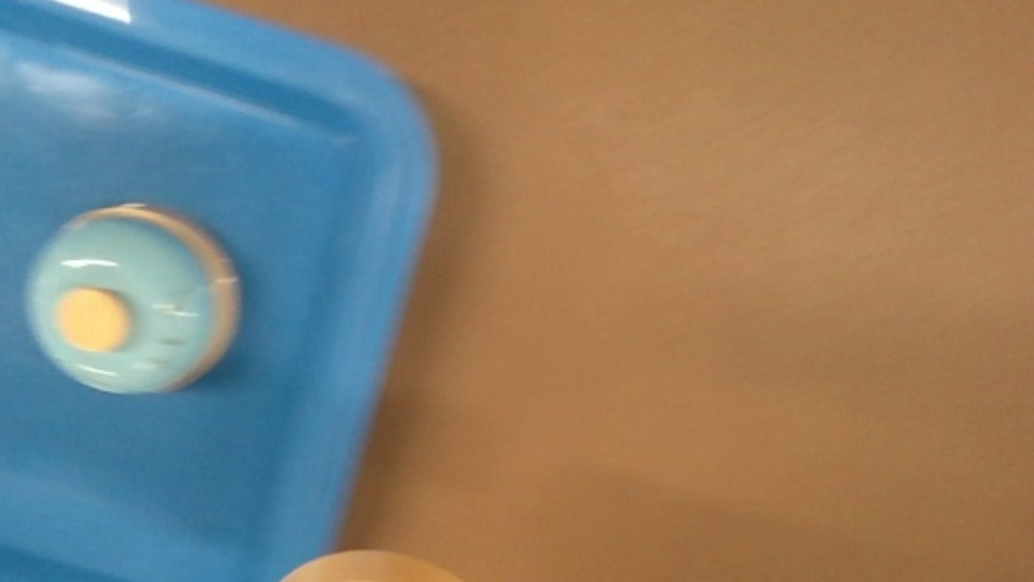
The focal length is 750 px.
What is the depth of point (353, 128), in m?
0.234
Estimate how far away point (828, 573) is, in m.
0.288
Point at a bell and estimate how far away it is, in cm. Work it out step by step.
Pixel: (133, 297)
Opposite edges: (27, 299), (239, 299)
Size in the image = 239 - 27 = 212 px
True size ≈ 6.7 cm
Depth = focal length × true size / size in the image = 750 × 6.7 / 212 = 23.7 cm
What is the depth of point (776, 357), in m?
0.264
